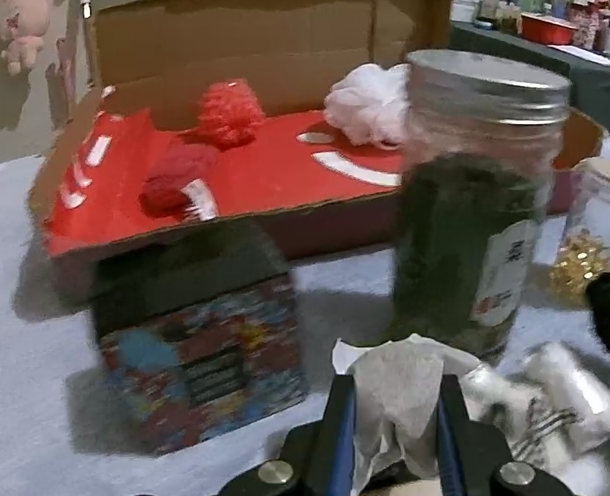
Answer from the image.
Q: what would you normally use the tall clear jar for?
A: It's used for storing dry goods or other loose contents.
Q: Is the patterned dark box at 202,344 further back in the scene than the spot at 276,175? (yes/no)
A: no
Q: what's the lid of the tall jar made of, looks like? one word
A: metal
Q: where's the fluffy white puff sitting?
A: in the open cardboard box
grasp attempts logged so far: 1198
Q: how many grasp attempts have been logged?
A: 1198 grasp attempts
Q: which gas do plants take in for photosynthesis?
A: carbon dioxide
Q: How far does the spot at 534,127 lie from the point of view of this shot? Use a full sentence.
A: Looking through the camera, the spot at 534,127 is about 119 millimetres away.
